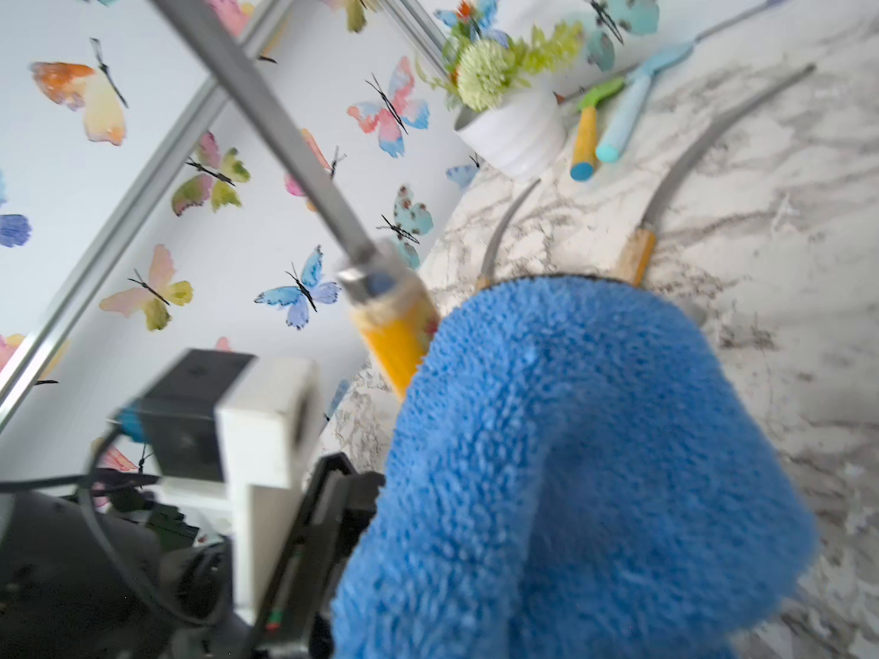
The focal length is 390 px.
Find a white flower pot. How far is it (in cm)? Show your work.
Position in the image: (516, 133)
Opposite edges: (474, 150), (563, 123)
Apparent span = √((563 − 474)² + (150 − 123)²) = 93 px
Actual span ≈ 12.0 cm
Depth = focal length × actual span ÷ apparent span = 390 × 12.0 ÷ 93 = 50.3 cm
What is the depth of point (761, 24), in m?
0.373
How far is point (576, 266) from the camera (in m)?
0.400
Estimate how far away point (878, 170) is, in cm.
23.8
